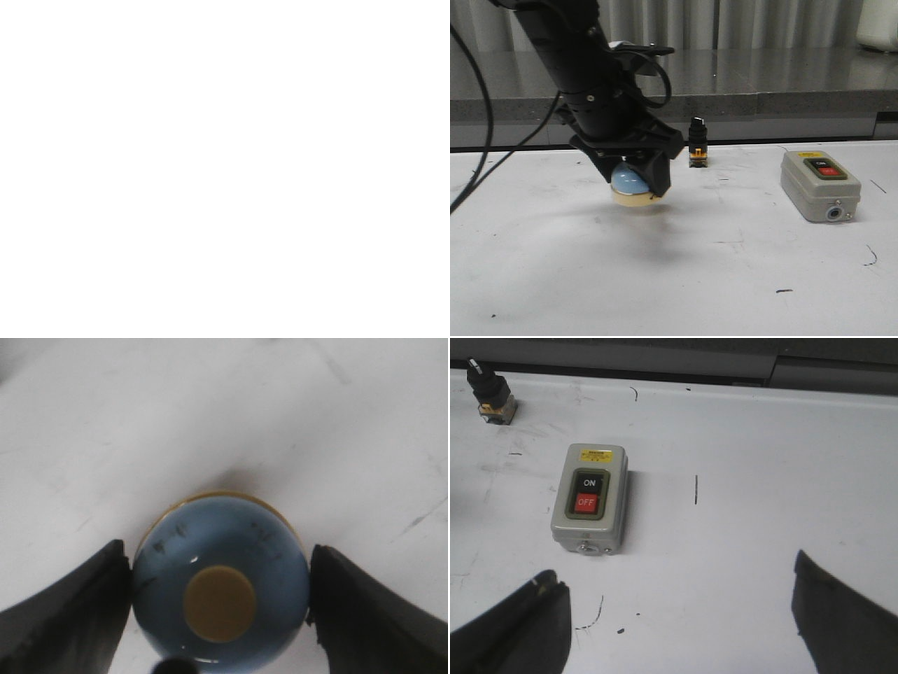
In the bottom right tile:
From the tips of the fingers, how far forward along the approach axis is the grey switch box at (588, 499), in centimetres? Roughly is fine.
about 19 centimetres

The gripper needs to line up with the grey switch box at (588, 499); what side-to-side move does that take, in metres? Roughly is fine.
left by 0.08 metres

